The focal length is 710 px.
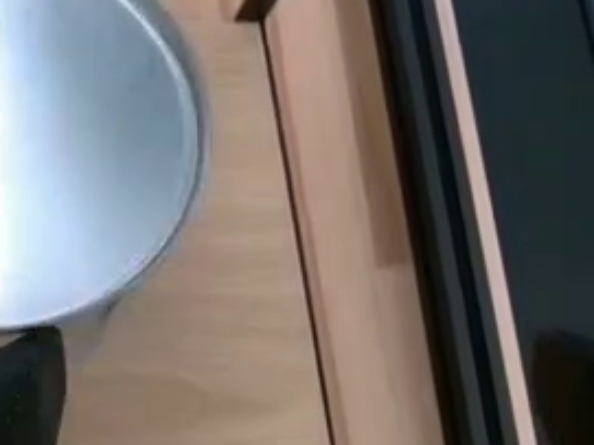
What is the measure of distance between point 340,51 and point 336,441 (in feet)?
0.515

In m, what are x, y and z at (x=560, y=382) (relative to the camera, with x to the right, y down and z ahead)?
(0.036, 0.022, 0.101)

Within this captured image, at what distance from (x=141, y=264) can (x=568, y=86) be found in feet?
4.672

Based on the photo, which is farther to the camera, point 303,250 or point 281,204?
point 303,250

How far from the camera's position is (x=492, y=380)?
0.898 ft

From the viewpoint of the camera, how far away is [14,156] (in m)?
0.110

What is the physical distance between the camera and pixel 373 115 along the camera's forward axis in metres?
0.299

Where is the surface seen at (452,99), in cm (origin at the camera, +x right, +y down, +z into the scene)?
(6.3, -5.1, 29.9)

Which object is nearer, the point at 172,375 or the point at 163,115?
the point at 163,115

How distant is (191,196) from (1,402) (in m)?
0.050

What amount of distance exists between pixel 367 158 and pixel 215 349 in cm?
11.6

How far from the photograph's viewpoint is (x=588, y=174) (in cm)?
137.2

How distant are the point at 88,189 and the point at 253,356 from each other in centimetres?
11.5

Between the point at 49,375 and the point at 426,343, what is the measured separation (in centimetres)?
21.0

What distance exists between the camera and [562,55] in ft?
4.646

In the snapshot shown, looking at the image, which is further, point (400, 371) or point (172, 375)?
point (400, 371)

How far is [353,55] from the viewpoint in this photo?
0.993 ft

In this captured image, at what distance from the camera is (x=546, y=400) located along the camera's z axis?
106 millimetres

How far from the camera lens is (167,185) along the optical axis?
11.7 centimetres

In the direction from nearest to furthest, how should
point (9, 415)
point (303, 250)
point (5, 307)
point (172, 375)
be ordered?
point (9, 415) < point (5, 307) < point (172, 375) < point (303, 250)

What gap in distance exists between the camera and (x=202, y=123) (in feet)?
0.401

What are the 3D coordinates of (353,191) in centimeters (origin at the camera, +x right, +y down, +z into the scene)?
(2.2, -1.2, 28.9)

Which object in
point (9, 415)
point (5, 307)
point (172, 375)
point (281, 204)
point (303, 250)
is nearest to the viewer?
point (9, 415)
